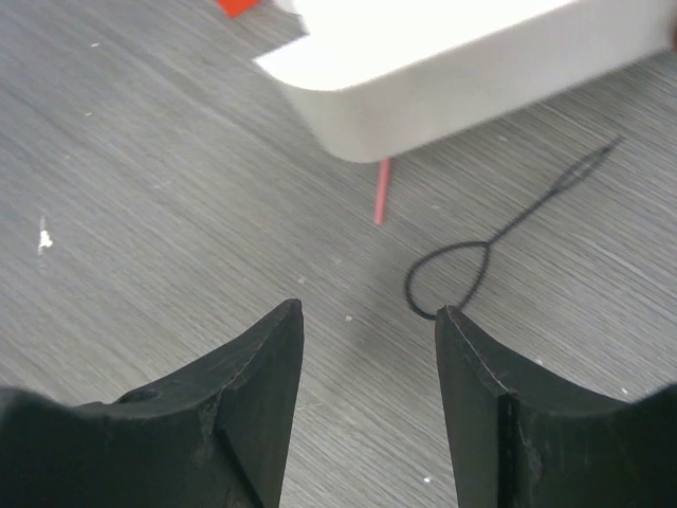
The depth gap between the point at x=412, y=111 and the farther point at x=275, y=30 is 12.4 cm.
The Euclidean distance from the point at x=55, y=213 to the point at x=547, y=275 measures 29.5 cm.
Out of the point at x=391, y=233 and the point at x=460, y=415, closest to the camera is the point at x=460, y=415.
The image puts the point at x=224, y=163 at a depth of 27.7 cm.
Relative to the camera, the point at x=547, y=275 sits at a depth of 23.5 cm.
